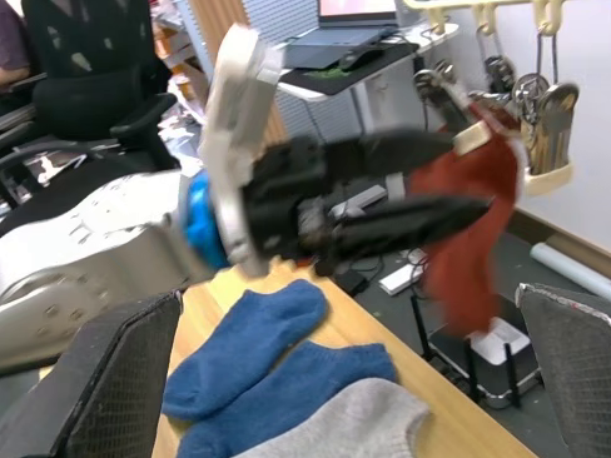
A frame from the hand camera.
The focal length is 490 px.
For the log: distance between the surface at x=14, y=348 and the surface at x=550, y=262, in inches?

48.1 inches

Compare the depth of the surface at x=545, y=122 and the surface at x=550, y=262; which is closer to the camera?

the surface at x=545, y=122

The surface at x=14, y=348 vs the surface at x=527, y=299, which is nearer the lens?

the surface at x=527, y=299

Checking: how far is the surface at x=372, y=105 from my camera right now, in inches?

47.1 inches

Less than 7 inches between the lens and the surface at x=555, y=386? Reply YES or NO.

YES

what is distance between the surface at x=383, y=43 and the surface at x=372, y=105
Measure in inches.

5.8 inches

